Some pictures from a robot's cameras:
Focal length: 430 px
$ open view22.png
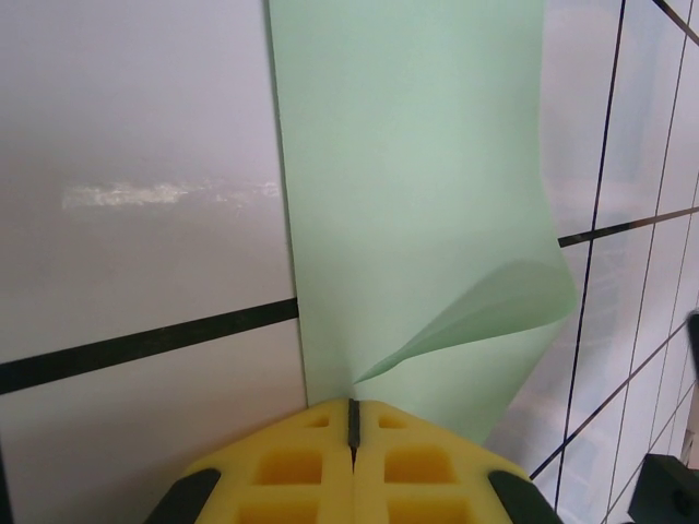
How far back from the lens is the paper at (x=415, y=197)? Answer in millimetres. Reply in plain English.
By my estimate, the paper at (x=415, y=197) is 100mm from the camera.

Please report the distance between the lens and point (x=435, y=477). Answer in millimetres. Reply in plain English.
Relative to the camera, point (x=435, y=477) sits at a depth of 72mm.

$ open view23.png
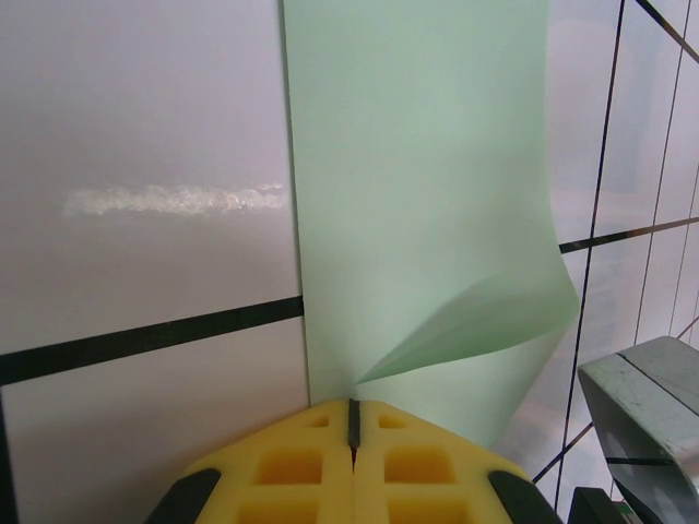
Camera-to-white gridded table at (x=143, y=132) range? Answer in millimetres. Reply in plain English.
The depth of the white gridded table at (x=143, y=132) is 59mm.

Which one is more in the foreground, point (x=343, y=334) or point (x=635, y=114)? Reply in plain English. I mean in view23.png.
Point (x=343, y=334) and point (x=635, y=114) differ in depth, and the closer of them is point (x=343, y=334).

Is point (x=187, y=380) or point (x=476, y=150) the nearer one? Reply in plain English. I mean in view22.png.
When point (x=187, y=380) and point (x=476, y=150) are compared by distance to the camera, the closer is point (x=187, y=380).

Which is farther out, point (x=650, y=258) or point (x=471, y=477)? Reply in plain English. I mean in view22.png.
When point (x=650, y=258) and point (x=471, y=477) are compared by camera distance, the farther is point (x=650, y=258).

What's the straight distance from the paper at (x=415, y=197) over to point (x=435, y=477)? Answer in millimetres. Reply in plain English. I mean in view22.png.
As the crow flies, the paper at (x=415, y=197) to point (x=435, y=477) is 58mm.

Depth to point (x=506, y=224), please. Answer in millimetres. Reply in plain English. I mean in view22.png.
The scene depth at point (x=506, y=224) is 131mm.

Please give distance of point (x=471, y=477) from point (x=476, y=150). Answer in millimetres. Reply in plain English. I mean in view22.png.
Between point (x=471, y=477) and point (x=476, y=150), the distance is 81mm.

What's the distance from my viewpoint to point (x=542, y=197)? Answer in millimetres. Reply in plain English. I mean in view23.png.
The depth of point (x=542, y=197) is 145mm.

